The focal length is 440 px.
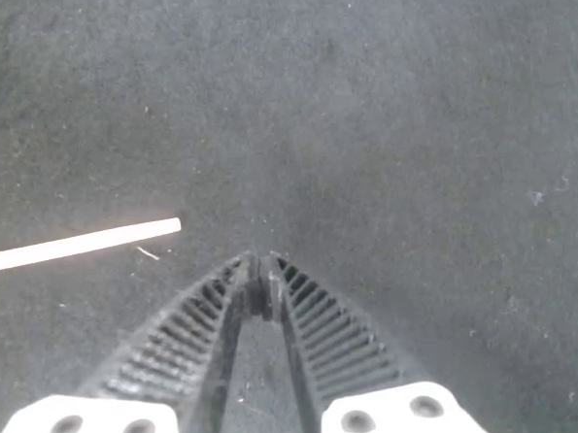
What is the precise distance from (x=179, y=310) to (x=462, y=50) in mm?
127

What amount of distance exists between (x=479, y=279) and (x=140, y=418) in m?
0.117

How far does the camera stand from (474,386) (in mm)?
149

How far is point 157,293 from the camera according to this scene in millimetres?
153

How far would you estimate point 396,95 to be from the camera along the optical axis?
153mm

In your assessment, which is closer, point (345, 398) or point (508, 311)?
point (345, 398)

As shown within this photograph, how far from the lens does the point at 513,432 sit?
0.148 meters

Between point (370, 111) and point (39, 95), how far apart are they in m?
0.118

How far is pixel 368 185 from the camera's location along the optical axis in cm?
15.3

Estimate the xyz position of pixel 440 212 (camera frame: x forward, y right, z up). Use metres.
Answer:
(0.151, 0.052, 0.002)

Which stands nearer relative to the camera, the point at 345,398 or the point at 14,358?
the point at 345,398

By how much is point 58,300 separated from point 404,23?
15.4 centimetres

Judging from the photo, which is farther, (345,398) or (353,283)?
(353,283)

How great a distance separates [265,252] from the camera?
0.153 m

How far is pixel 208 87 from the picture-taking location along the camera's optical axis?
15.6 centimetres

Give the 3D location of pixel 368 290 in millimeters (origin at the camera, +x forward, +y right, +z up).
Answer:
(151, 27, -25)

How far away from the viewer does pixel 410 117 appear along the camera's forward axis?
153mm

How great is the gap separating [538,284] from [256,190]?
0.330ft

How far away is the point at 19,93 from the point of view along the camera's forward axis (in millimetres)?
158

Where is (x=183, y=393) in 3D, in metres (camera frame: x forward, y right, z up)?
(0.084, -0.020, -0.033)
